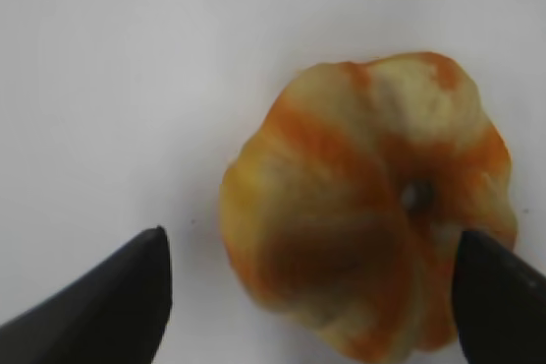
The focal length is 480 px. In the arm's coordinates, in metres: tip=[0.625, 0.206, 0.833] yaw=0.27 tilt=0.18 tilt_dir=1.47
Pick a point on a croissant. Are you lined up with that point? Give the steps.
Croissant: at (369, 206)
Spot straight below the gripper: (308, 247)
Error right in the image ≈ 0.017 m
Error up in the image ≈ 0.011 m
Image right, in the arm's axes = (cos(yaw), sin(yaw)) = (cos(0.27), sin(0.27)) = (0.964, 0.267)
Image up, in the arm's axes = (-sin(yaw), cos(yaw)) = (-0.267, 0.964)
Move = error right × image right + error up × image up = 0.017 × (0.964, 0.267) + 0.011 × (-0.267, 0.964) = (0.013, 0.015) m
New position = tip + move = (0.625, 0.206) + (0.013, 0.015) = (0.638, 0.221) m
Length of the move = √(0.013² + 0.015²) = 0.01985 m
Lined up (within 0.02 m)? 0.01985 < 0.02, so yes
